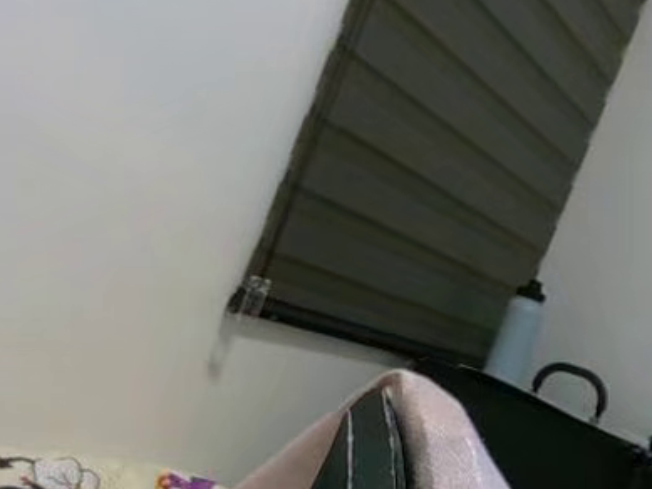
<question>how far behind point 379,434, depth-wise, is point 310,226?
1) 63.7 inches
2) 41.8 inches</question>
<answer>2</answer>
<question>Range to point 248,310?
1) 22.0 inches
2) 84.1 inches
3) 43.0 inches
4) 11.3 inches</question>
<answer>3</answer>
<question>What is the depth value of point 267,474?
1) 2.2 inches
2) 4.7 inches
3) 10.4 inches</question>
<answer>2</answer>
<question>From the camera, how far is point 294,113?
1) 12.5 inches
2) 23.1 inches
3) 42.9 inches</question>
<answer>3</answer>
